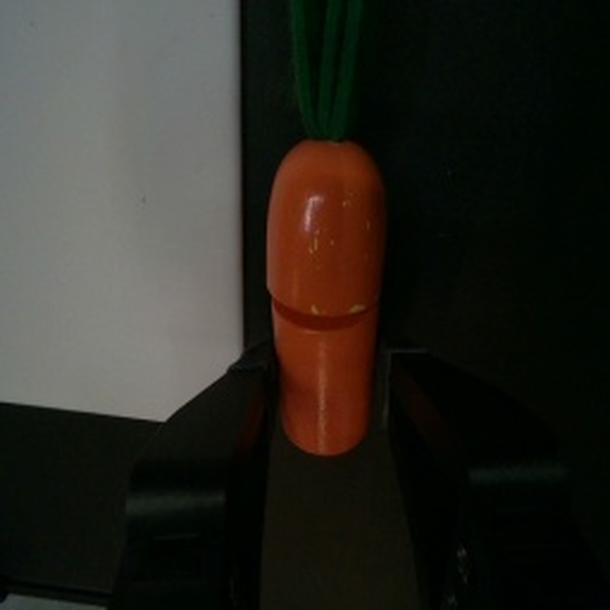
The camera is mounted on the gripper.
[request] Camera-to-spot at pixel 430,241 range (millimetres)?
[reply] Roughly 122 mm
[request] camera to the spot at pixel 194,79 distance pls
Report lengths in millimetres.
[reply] Roughly 116 mm
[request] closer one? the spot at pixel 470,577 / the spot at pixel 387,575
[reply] The spot at pixel 470,577
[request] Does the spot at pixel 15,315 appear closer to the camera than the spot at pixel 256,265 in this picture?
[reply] Nope
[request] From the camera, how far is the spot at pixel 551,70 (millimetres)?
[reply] Roughly 104 mm
